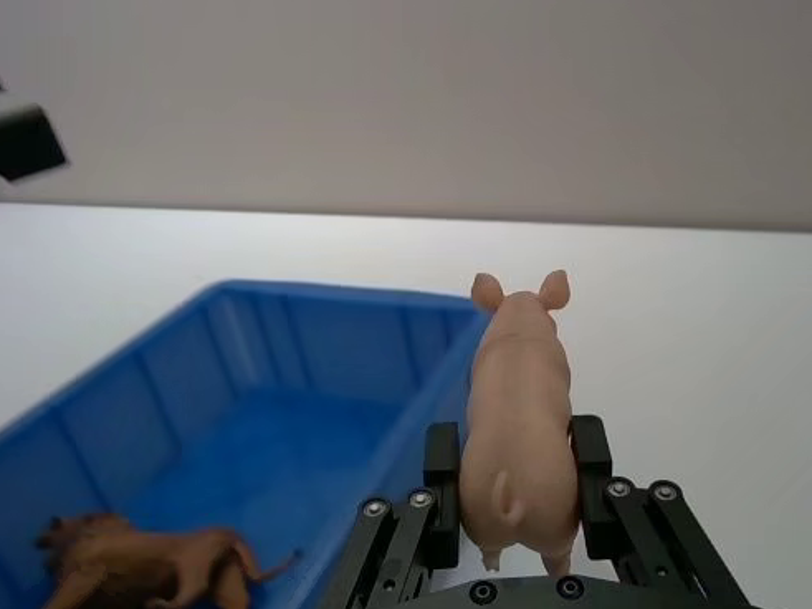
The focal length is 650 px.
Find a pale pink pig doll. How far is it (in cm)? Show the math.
Location: (518, 416)
Endpoints: (465, 425), (567, 422)
Size in the image = √((567 - 465)² + (425 - 422)²) = 102 px
Real size ≈ 2.6 cm
Depth = focal length · real size / size in the image = 650 · 2.6 / 102 = 16.6 cm
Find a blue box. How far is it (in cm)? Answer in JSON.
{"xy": [367, 333], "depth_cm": 35.1}
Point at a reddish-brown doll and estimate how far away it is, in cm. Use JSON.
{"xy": [136, 573], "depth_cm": 25.1}
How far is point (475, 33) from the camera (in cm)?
52.1
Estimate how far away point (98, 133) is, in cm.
69.6
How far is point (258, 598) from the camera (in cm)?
26.5
